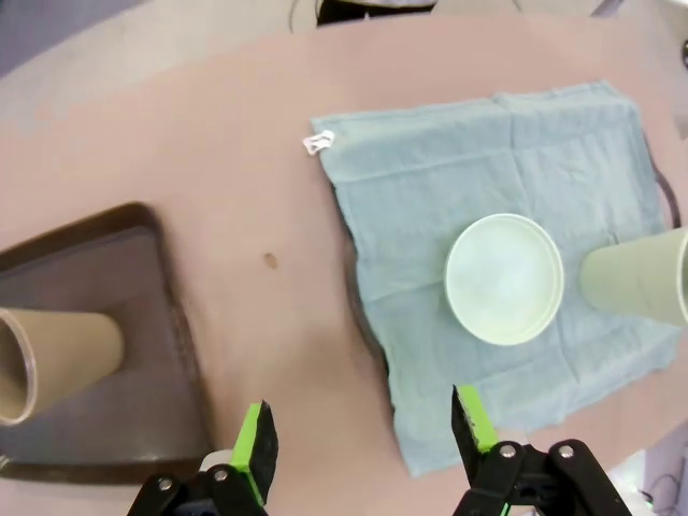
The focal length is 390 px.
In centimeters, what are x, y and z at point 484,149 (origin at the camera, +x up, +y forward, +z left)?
(12.4, 38.4, -15.5)

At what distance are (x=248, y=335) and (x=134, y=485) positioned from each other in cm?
20.3

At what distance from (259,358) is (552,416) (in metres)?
0.318

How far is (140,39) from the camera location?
1.122 metres

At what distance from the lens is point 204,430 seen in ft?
1.136

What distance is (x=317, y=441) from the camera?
36.5 centimetres

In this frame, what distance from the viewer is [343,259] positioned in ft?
1.212

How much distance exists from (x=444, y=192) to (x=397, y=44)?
0.587 ft

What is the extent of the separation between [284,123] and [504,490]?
35.8 cm

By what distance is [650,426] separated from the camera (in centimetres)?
38.9

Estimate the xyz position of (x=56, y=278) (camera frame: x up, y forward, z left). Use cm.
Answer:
(-1.3, 32.5, 28.7)

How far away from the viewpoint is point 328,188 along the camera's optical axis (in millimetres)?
367

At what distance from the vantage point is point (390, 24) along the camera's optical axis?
384 mm

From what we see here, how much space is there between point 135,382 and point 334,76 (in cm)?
36.8

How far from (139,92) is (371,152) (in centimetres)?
25.0

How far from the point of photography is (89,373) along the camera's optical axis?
0.265 m

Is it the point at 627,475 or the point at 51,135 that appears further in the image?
the point at 627,475

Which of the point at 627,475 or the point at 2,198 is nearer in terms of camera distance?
the point at 2,198

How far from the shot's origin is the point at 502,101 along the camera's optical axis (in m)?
0.395

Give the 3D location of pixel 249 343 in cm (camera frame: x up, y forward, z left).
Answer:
(-7.3, 35.7, 8.3)
